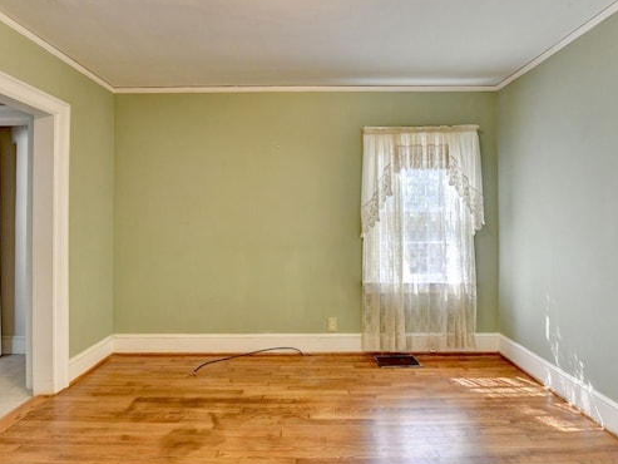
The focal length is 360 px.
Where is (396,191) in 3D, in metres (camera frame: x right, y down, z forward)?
(0.82, -0.38, 3.35)

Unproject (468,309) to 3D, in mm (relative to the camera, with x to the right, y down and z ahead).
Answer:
(1498, 721, 3394)

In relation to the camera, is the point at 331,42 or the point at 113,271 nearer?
the point at 331,42

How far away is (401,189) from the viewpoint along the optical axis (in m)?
3.35

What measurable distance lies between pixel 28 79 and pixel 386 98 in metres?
2.81

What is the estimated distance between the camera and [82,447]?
2.14 metres

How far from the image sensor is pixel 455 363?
10.7ft

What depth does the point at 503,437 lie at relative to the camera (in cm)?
215

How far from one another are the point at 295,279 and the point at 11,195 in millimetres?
2943

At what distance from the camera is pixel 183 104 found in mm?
3497

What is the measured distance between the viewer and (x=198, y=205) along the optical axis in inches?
139

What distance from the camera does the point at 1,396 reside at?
2.74m

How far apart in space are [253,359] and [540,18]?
342 centimetres

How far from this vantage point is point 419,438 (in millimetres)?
2162

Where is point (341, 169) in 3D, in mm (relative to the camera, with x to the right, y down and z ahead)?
(318, -599, 3481)

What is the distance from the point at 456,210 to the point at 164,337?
9.90ft

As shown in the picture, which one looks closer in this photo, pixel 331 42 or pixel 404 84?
pixel 331 42

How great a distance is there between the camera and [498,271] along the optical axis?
3461 mm

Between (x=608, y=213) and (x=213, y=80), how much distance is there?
317 cm

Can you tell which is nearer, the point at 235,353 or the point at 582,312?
the point at 582,312

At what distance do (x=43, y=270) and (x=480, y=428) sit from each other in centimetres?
321
